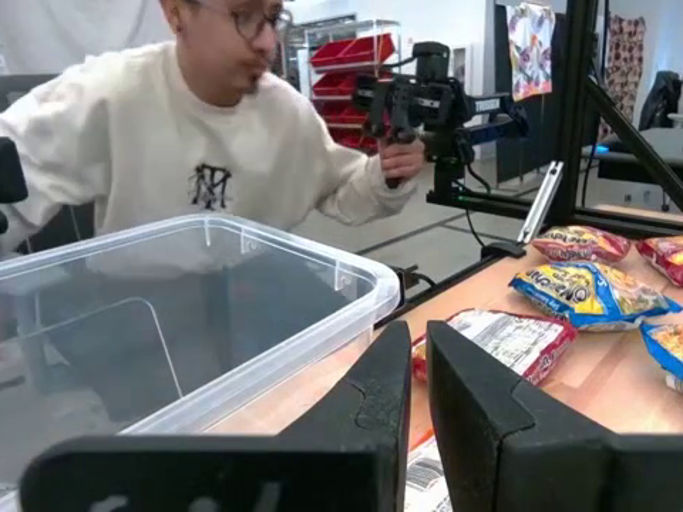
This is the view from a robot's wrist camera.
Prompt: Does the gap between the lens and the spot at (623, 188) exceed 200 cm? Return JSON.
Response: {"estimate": false}

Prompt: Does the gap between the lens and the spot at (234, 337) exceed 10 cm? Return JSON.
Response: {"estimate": true}

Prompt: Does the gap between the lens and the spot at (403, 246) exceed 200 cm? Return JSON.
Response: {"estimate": true}

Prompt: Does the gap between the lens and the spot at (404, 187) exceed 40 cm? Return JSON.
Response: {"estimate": true}

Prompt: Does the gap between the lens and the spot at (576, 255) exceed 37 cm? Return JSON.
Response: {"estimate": true}

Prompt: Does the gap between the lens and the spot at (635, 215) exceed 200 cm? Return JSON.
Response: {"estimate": false}

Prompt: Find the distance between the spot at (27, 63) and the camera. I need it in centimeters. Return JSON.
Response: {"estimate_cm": 186.3}

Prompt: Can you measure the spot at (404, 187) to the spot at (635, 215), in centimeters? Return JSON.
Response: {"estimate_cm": 40.4}

